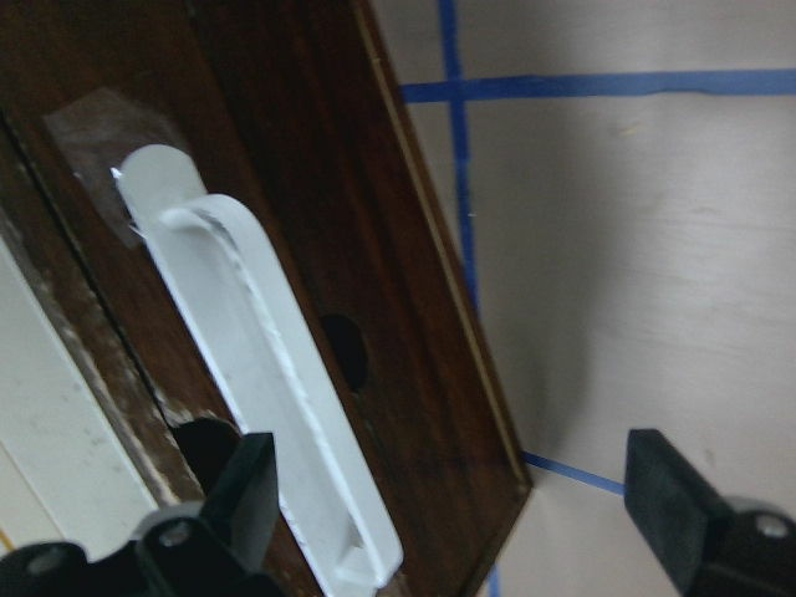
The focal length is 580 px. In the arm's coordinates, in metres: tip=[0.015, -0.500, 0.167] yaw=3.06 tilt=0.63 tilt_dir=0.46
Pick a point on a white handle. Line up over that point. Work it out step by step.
White handle: at (214, 255)
Going straight down, the gripper lands at: (623, 226)
Gap right in the picture ≈ -0.100 m
Gap up in the picture ≈ 0.027 m, after correcting for the viewing angle (in raw pixels, the point is below the landing spot)
Picture right, in the arm's axes = (cos(yaw), sin(yaw)) = (cos(3.06), sin(3.06)) = (-0.997, 0.082)
Picture up, in the arm's axes = (-sin(yaw), cos(yaw)) = (-0.082, -0.997)
Move = gap right * picture right + gap up * picture up = -0.100 * (-0.997, 0.082) + 0.027 * (-0.082, -0.997) = (0.097, -0.035) m
Target = tip + move = (0.015, -0.500) + (0.097, -0.035) = (0.112, -0.535) m
Distance to move = sqrt(0.097^2 + (-0.035)^2) = 0.103 m
Lined up to begin with (within 0.02 m)? 0.103 >= 0.02, so no
